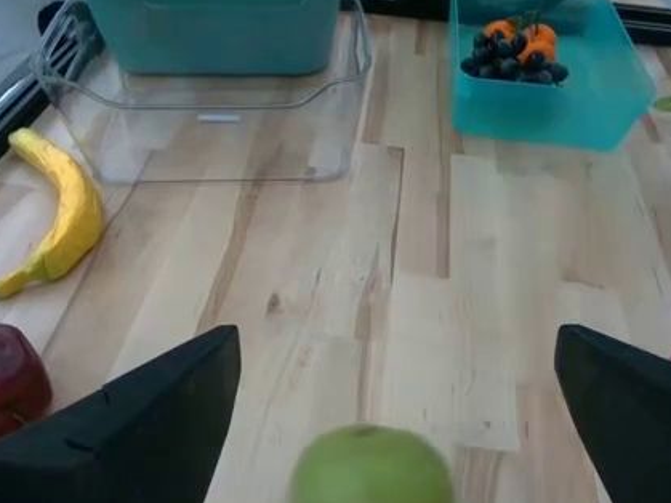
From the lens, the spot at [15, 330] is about 30.6 cm away.
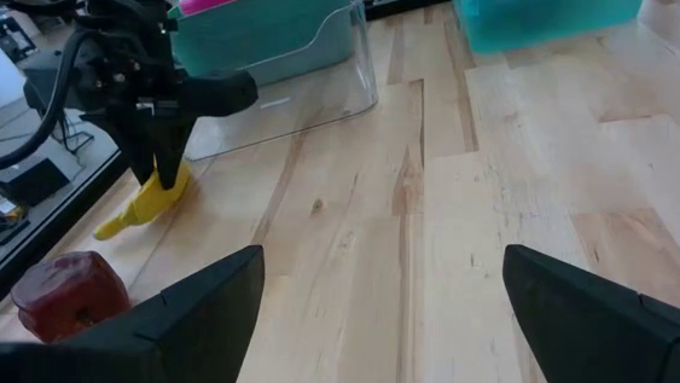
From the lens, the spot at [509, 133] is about 31.1 cm away.
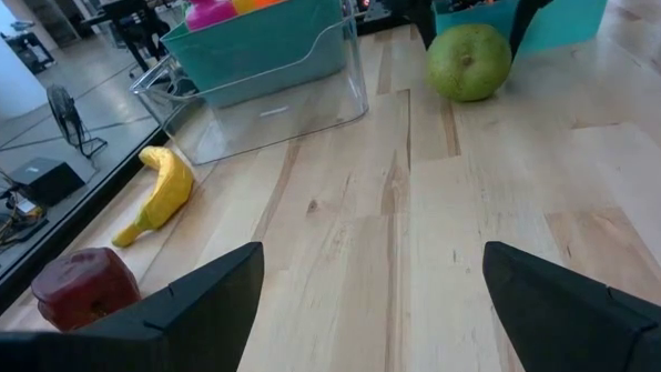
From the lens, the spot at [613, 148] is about 25.6 cm away.
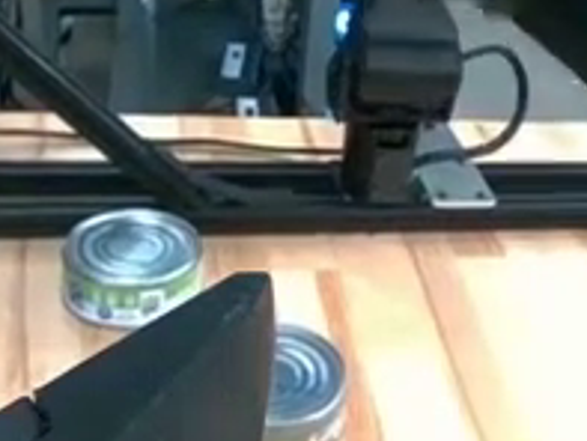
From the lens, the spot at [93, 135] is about 65.9 cm away.
